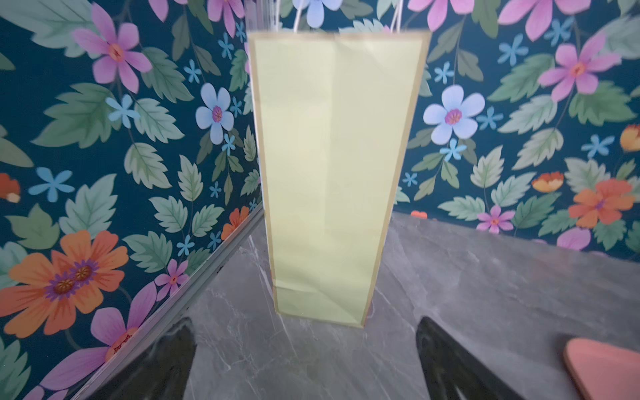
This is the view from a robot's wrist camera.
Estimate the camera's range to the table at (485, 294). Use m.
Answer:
0.31 m.
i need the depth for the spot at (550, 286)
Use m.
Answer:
0.32 m.
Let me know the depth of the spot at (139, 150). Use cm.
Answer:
27 cm.
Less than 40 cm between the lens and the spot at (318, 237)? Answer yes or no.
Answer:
Yes.
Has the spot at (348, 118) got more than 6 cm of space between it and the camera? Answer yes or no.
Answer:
Yes.
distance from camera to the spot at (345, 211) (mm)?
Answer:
184 mm.
